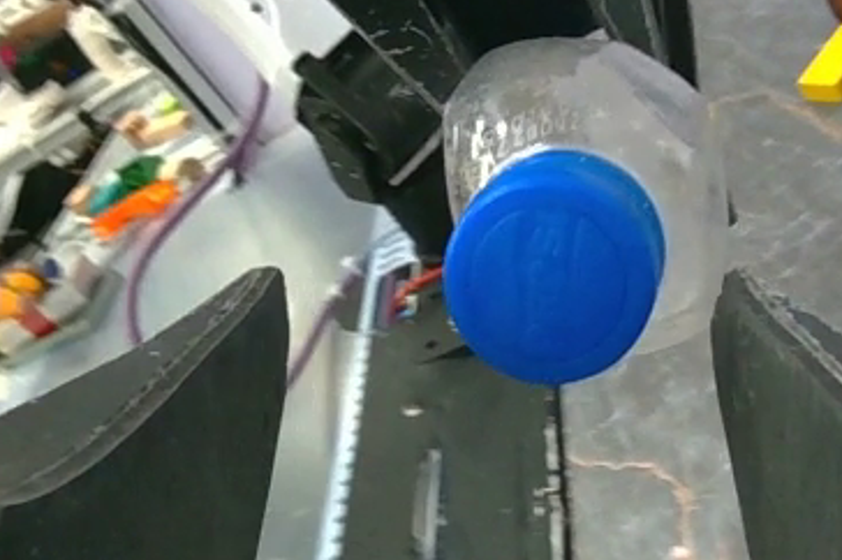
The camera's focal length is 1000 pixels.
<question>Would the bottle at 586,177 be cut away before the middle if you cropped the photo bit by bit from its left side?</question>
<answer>No</answer>
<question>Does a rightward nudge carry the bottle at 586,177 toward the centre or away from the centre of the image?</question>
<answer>Away from the centre</answer>
